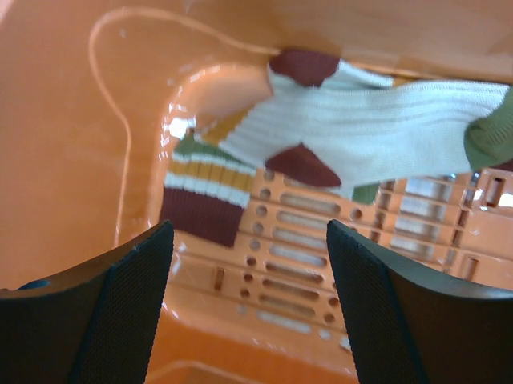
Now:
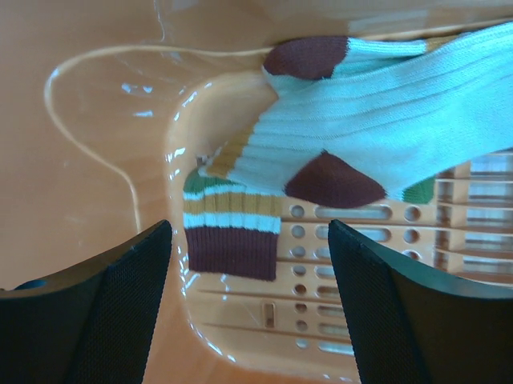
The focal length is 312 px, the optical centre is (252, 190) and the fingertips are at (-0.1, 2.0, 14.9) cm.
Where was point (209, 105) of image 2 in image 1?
[212, 85]
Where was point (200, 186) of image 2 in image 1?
[189, 150]
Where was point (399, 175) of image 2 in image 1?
[354, 175]
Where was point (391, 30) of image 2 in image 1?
[371, 62]
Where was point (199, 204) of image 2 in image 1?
[183, 166]
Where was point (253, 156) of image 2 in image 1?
[244, 134]
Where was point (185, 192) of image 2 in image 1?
[174, 152]
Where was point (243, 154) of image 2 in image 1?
[235, 130]
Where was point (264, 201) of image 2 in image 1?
[240, 176]
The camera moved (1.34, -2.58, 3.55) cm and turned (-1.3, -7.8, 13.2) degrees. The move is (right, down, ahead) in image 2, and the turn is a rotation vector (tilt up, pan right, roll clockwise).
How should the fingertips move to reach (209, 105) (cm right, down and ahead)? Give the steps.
Match in image 1: (212, 85)
Lens distortion: small
With the camera's turn undone = (212, 85) rotated by (1.3, 7.8, -13.2) degrees = (231, 86)
Parallax in x = 231 − 209 = 22 px
Pixels from centre = 231 − 252 = -21 px
Depth = (focal length × move right − pixels from centre × move ahead) / parallax = (312 × 1.34 − (-21) × 3.55) / 22 = (418.08 − (-74.55)) / 22 = 492.63 / 22 = 22.4 cm
Right of the camera = (x − centre x) × depth / focal length = (209 − 252) × 22.4 / 312 = -3.1 cm
Down from the camera = (y − centre y) × depth / focal length = (105 − 190) × 22.4 / 312 = -6.1 cm
Offset = (right, down, depth) − fingertips = (-3.1, -6.1, 22.4) − (-0.1, 2.0, 14.9) = (-3.0, -8.1, 7.5) cm
Would closing now pinch that exact spot? no
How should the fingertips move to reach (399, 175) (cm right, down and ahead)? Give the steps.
Match in image 1: (354, 175)
Lens distortion: small
With the camera's turn undone = (354, 175) rotated by (1.3, 7.8, -13.2) degrees = (396, 138)
Parallax in y = 138 − 175 = -37 px
Pixels from centre = 138 − 190 = -52 px
Depth = (focal length × move down − pixels from centre × move ahead) / parallax = (312 × (-2.58) − (-52) × 3.55) / (-37) = (-804.96 − (-184.6)) / (-37) = -620.36 / (-37) = 16.8 cm
Right of the camera = (x − centre x) × depth / focal length = (399 − 252) × 16.8 / 312 = 7.9 cm
Down from the camera = (y − centre y) × depth / focal length = (175 − 190) × 16.8 / 312 = -0.8 cm
Offset = (right, down, depth) − fingertips = (7.9, -0.8, 16.8) − (-0.1, 2.0, 14.9) = (8.0, -2.8, 1.9) cm
Would closing now pinch that exact spot? no
